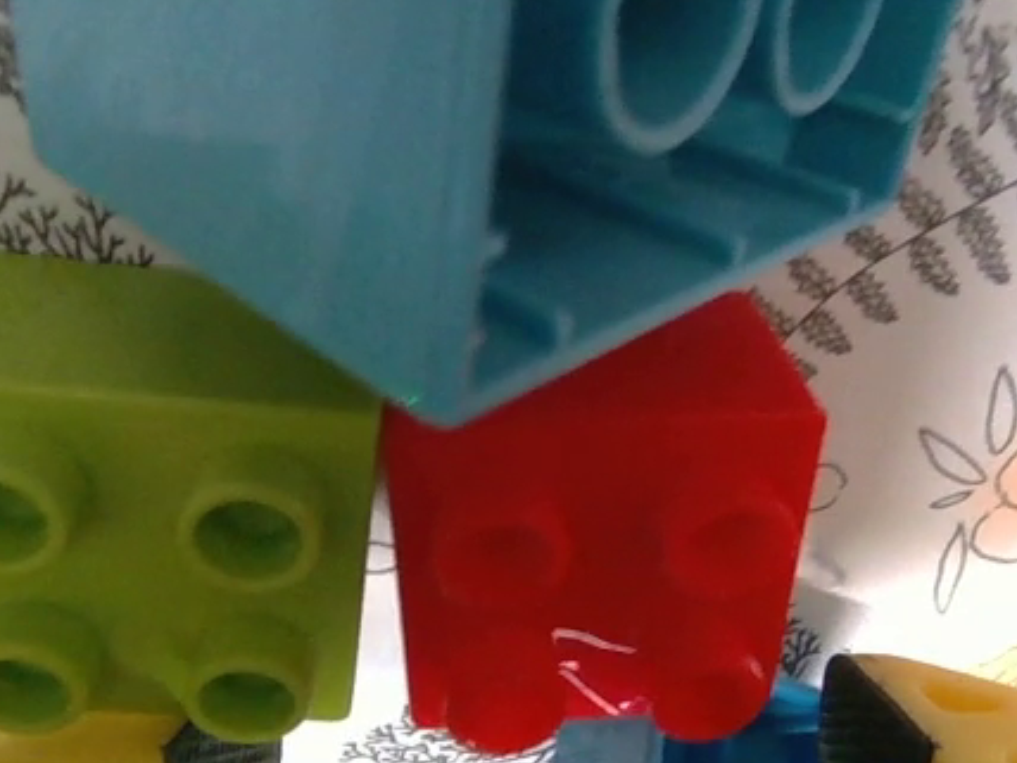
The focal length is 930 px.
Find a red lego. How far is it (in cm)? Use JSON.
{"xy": [599, 538], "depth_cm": 6.7}
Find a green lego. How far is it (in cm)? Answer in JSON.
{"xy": [65, 488], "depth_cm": 6.0}
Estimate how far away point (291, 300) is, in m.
0.044
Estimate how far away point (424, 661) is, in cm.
7.2
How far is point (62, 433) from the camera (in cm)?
6.1
